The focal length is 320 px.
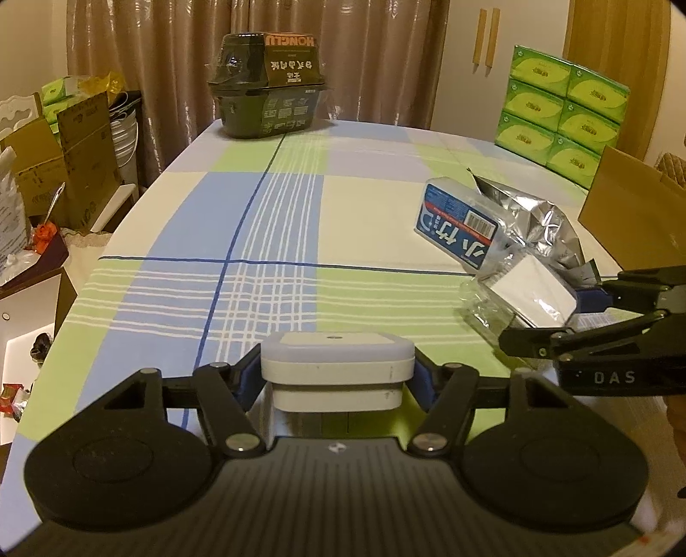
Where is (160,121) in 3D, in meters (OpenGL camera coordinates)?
(-0.807, 0.699, -1.183)

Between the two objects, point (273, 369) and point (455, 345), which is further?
point (455, 345)

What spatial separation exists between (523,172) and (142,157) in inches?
59.03

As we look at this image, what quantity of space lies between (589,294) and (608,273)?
0.576 ft

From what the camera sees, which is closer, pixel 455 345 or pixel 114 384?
pixel 114 384

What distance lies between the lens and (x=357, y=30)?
1066 mm

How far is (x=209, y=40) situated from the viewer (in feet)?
3.188

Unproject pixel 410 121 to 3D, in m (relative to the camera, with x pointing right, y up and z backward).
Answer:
(0.339, 0.711, -1.349)

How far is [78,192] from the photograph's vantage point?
27.57 inches

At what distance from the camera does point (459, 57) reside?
962 millimetres

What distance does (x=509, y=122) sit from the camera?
0.556 m

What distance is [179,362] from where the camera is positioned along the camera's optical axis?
0.167m

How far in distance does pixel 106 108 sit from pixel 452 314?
4.123 feet

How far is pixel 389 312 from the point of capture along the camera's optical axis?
0.706 feet

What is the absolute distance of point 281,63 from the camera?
0.394 meters

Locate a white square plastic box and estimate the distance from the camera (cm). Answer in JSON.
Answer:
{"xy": [338, 372], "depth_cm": 11.1}

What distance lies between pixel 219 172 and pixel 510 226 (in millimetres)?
323

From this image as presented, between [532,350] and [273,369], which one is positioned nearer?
[273,369]
